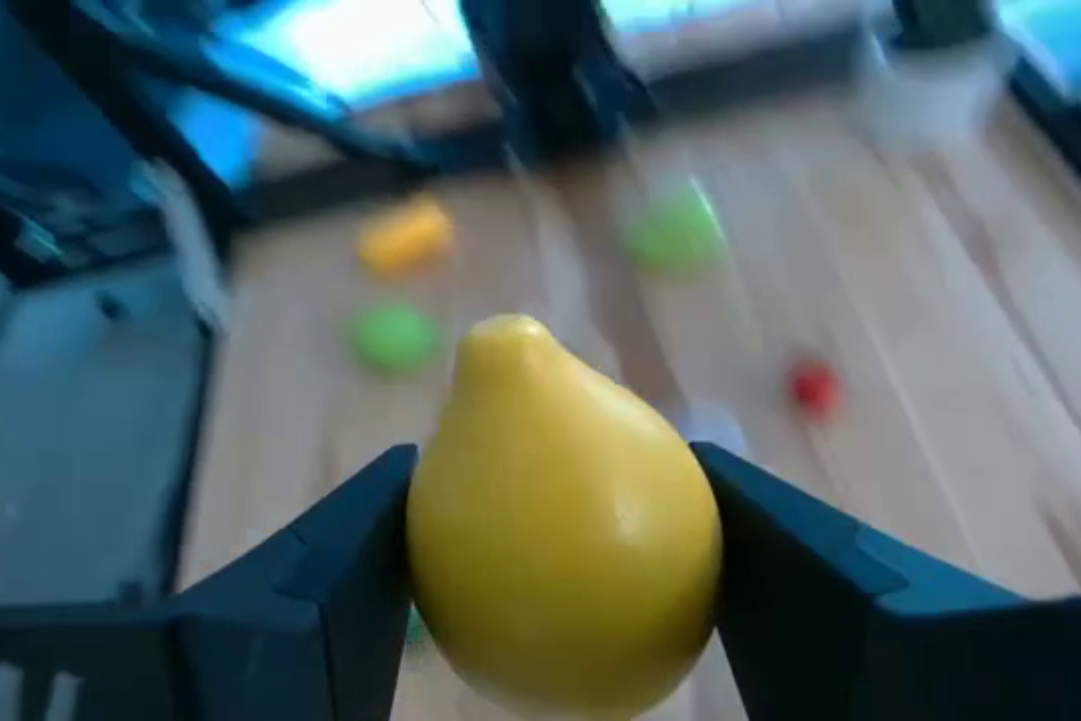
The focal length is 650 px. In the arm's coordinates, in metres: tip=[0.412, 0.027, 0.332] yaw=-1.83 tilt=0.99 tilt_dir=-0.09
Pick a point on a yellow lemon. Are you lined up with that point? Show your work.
Yellow lemon: pixel (561, 517)
Where the gripper would land if it went straight down: (555, 473)
Offset right in the picture ≈ 0.005 m
Offset up in the picture ≈ -0.018 m
Picture right, in the arm's axes = (cos(yaw), sin(yaw)) = (cos(-1.83), sin(-1.83)) = (-0.256, -0.967)
Picture up, in the arm's axes = (-sin(yaw), cos(yaw)) = (0.967, -0.256)
Move = offset right × picture right + offset up × picture up = 0.005 × (-0.256, -0.967) + (-0.018) × (0.967, -0.256) = (-0.019, 0.000) m
New position = tip + move = (0.412, 0.027) + (-0.019, 0.000) = (0.393, 0.027) m
Distance to move = √((-0.019)² + 0.000²) = 0.019 m
Lined up (within 0.02 m)? 0.019 < 0.02, so yes
